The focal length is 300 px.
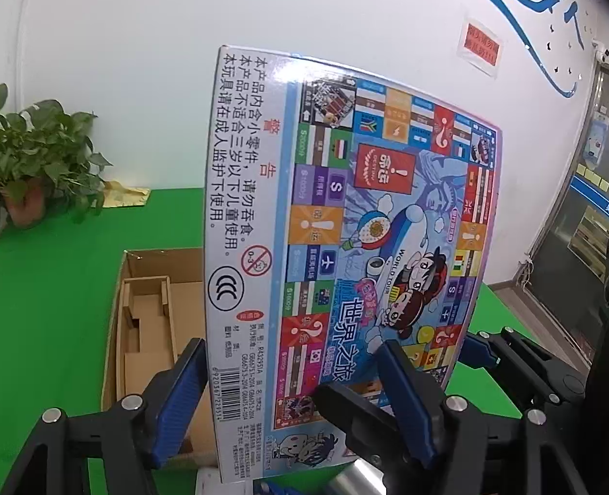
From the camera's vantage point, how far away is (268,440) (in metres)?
0.112

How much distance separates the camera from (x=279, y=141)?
0.287ft

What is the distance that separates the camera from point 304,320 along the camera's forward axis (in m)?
0.105

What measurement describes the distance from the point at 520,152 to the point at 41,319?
6.615 ft

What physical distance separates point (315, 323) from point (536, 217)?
2.369m

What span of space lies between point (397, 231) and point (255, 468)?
0.415ft

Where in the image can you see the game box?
[340,267]

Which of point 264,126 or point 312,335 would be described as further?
point 312,335

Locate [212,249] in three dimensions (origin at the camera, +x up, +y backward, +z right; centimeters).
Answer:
(0.0, -8.9, -2.8)

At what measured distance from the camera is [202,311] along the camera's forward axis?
459mm

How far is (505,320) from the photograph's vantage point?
1.947 ft

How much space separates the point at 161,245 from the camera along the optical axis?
59.8 centimetres

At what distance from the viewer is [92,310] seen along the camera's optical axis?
40.7cm

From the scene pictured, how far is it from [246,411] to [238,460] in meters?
0.032

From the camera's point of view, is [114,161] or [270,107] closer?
[270,107]

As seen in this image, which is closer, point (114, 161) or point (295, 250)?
point (295, 250)

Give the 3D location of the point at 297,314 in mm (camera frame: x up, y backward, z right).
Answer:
(-24, -104, -2)

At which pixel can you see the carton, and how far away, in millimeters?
[156,315], 398 millimeters

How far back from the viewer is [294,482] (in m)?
0.267
